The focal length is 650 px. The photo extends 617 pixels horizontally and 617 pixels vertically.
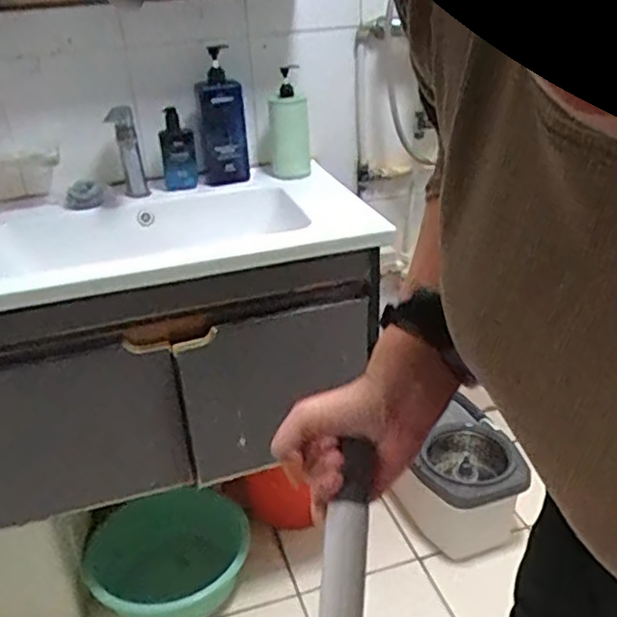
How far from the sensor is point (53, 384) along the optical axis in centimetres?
112.6

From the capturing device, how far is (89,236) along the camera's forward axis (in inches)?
51.45

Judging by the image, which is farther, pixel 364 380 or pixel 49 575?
pixel 49 575

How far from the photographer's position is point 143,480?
1.318 meters

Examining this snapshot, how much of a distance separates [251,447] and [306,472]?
0.746 m

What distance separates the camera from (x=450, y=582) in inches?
58.17

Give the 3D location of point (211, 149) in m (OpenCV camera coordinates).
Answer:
(-0.208, -0.341, 1.409)

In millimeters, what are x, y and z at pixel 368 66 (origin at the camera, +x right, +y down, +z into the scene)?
(140, -561, 1524)

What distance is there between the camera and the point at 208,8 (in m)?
1.485

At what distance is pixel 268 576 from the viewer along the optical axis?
4.928 feet

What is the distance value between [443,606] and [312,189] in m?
0.986

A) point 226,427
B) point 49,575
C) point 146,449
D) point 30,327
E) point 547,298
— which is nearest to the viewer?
point 547,298

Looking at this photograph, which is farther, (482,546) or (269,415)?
(482,546)

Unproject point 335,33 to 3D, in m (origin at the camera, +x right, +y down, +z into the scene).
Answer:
(0.059, -0.610, 1.461)

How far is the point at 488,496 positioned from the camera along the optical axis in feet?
4.805

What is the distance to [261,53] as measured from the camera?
4.705ft

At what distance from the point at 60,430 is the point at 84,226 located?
412 mm

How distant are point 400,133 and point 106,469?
38.82 inches

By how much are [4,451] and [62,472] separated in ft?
0.432

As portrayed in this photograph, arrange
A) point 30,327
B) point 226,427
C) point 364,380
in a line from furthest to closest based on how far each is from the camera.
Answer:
1. point 226,427
2. point 30,327
3. point 364,380

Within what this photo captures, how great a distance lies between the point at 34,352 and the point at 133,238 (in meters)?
0.360

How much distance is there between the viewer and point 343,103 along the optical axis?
1504 mm

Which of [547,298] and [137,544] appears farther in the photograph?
[137,544]
